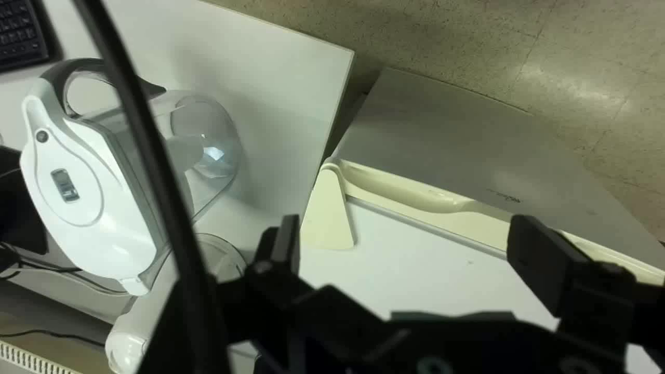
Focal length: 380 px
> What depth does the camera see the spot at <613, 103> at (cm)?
I'd say 112.3 cm.
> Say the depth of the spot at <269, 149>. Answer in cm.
That's 62.6 cm.
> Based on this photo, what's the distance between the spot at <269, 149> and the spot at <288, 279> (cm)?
Around 53.1 cm, point to point.
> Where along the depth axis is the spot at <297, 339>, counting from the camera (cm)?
Close to 9.6 cm.
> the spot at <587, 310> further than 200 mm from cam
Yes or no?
No
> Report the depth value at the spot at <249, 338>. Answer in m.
The camera is 0.116 m from the spot at <249, 338>.
